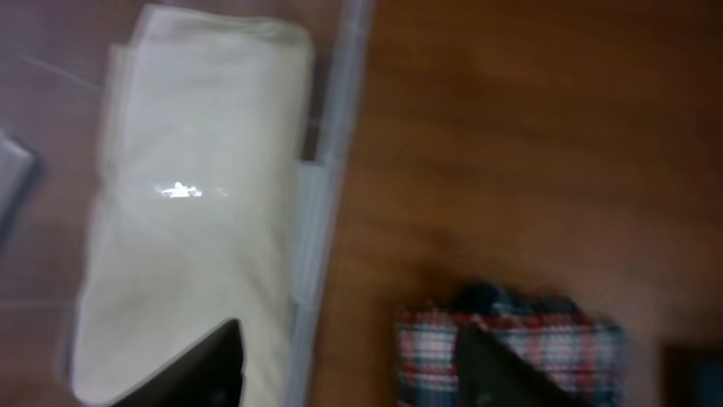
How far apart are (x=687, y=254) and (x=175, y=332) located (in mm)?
419

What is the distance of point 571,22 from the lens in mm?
338

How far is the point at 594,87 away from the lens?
32.8cm

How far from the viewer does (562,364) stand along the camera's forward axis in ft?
0.84

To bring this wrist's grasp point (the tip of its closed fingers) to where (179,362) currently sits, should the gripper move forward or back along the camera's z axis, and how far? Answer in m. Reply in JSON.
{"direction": "back", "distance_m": 0.028}

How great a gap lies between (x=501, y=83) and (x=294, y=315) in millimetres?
282

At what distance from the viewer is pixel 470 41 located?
13.60 inches

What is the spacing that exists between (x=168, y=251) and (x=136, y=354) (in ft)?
0.26

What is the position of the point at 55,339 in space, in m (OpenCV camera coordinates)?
(-0.290, 0.132, 0.348)

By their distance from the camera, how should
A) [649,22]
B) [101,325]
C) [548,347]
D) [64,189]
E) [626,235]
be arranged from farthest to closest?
[64,189]
[649,22]
[626,235]
[101,325]
[548,347]

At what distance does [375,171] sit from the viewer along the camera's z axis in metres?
0.34

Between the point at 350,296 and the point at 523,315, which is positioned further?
the point at 350,296

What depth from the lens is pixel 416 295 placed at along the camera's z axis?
0.32 metres

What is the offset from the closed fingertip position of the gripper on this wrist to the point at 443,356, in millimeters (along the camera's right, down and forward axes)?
(62, 76, 168)

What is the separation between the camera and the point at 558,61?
33.5cm

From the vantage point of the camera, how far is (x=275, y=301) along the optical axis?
0.29 meters

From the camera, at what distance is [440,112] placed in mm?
339

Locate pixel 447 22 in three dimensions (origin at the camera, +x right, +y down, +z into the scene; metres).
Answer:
(0.086, -0.173, 0.350)

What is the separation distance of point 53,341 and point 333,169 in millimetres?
316

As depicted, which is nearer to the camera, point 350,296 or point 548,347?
point 548,347

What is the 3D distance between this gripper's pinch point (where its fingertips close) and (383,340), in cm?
23.9

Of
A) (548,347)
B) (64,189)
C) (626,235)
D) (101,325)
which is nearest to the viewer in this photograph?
(548,347)

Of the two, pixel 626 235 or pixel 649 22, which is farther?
pixel 649 22

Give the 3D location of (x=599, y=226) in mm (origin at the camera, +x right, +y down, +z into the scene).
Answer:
(207, 21, 312)

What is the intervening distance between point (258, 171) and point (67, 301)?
0.24 metres

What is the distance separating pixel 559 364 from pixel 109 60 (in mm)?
500

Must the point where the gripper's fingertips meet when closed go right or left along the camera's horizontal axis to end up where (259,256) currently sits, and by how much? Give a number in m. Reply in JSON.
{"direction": "left", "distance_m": 0.079}
